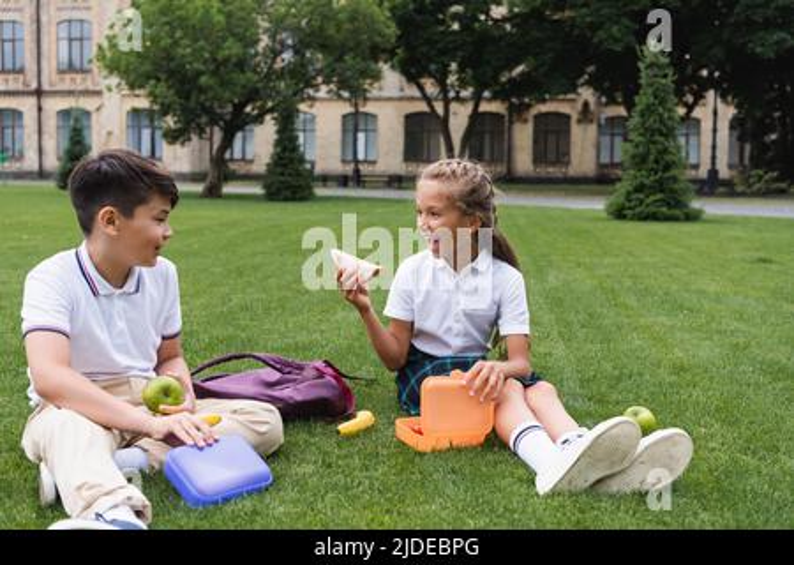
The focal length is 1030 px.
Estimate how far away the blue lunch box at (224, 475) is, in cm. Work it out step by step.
Edges: (169, 482), (263, 459)
Actual span across the line of sight ≈ 30.0 cm
Apparent span = √((263 - 169)² + (482 - 459)²) = 97 px
Distance from the camera = focal length · actual span / apparent span = 1030 · 30.0 / 97 = 318.6 cm
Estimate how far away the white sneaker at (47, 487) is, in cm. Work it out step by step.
Edges: (43, 463), (44, 506)
Actual span across the line of sight ≈ 13.1 cm
Apparent span = √((44 - 43)² + (506 - 463)²) = 43 px
Distance from the camera = focal length · actual span / apparent span = 1030 · 13.1 / 43 = 313.8 cm
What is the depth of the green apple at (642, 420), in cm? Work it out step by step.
Edges: (630, 406), (654, 430)
Actual span across the line of sight ≈ 13.0 cm
Apparent span = √((654 - 630)² + (430 - 406)²) = 34 px
Distance from the camera = focal length · actual span / apparent span = 1030 · 13.0 / 34 = 393.8 cm
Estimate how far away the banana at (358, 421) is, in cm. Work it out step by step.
Edges: (337, 432), (374, 414)
Actual span across the line of sight ≈ 16.0 cm
Apparent span = √((374 - 337)² + (432 - 414)²) = 41 px
Distance from the camera = focal length · actual span / apparent span = 1030 · 16.0 / 41 = 402.0 cm
